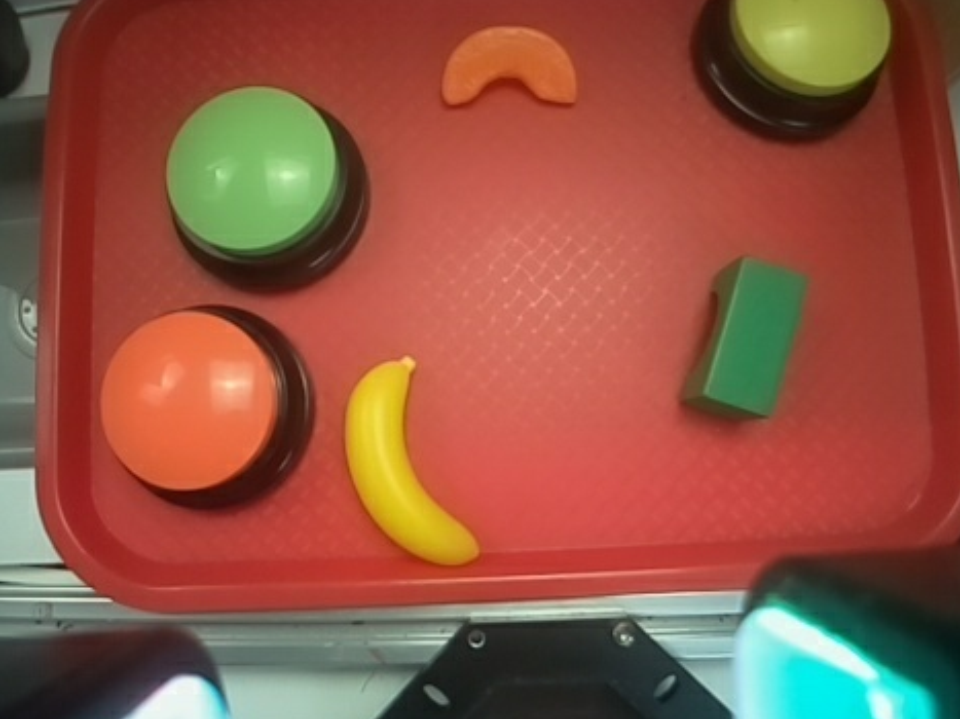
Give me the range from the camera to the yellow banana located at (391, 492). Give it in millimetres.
The camera is 271 millimetres from the yellow banana located at (391, 492).
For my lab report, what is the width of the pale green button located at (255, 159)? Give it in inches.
Around 2.7 inches across.
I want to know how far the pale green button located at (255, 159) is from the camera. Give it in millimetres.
Roughly 265 millimetres.
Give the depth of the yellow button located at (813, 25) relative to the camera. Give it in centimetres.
Depth: 27.8 centimetres.
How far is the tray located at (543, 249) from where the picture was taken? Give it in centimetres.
About 29.7 centimetres.
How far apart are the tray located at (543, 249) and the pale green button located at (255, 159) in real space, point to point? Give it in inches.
Best guess: 4.9 inches.
